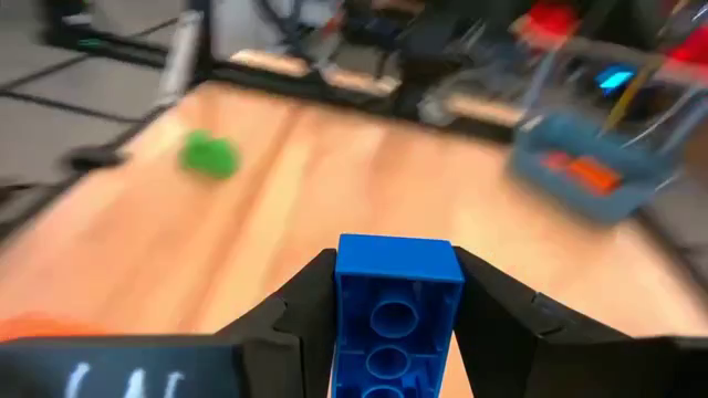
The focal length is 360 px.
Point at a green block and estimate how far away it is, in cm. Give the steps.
Location: (210, 155)
Opposite edges: (205, 174), (216, 138)
Apparent size = √((216 − 205)² + (174 − 138)²) = 38 px
Physical size ≈ 4.6 cm
Depth = focal length × physical size ÷ apparent size = 360 × 4.6 ÷ 38 = 43.6 cm
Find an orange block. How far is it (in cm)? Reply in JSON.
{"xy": [601, 171], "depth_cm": 53.8}
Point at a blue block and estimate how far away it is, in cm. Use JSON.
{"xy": [399, 276], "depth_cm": 8.5}
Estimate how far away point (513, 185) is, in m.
0.533
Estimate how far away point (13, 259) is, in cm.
29.7
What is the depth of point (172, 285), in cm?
30.4
